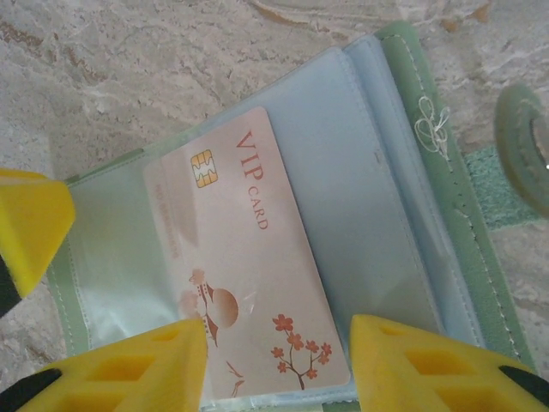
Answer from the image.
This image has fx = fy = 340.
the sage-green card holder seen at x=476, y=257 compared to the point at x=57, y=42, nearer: the sage-green card holder seen at x=476, y=257
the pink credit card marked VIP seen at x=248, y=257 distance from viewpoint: 10.8cm
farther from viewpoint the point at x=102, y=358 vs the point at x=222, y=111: the point at x=222, y=111
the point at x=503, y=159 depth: 8.6cm
